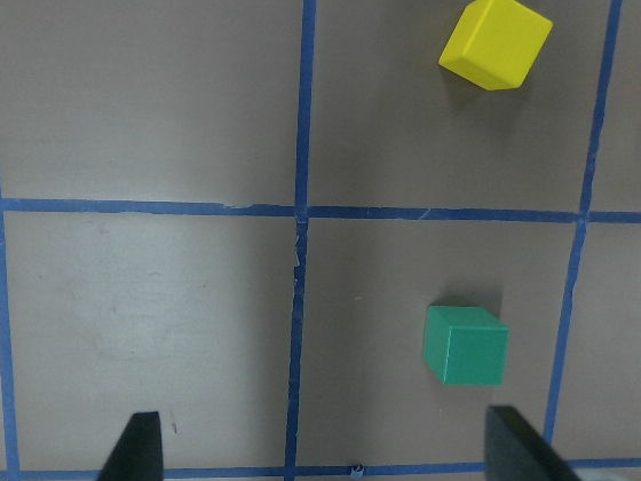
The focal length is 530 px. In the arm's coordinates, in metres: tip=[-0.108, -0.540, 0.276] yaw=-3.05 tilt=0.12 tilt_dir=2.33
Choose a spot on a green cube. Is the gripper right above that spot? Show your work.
Green cube: pixel (466, 341)
Going straight down, the gripper lands at: (267, 232)
Gap right in the image: about 0.152 m
Gap up in the image: about -0.081 m
Image right, in the arm's axes = (cos(yaw), sin(yaw)) = (cos(-3.05), sin(-3.05)) = (-0.996, -0.091)
Image up, in the arm's axes = (-sin(yaw), cos(yaw)) = (0.091, -0.996)
Move = gap right * image right + gap up * image up = 0.152 * (-0.996, -0.091) + (-0.081) * (0.091, -0.996) = (-0.159, 0.067) m
New position = tip + move = (-0.108, -0.540) + (-0.159, 0.067) = (-0.267, -0.473) m
Distance to move = sqrt((-0.159)^2 + 0.067^2) = 0.173 m
Lined up (within 0.02 m)? 0.173 >= 0.02, so no
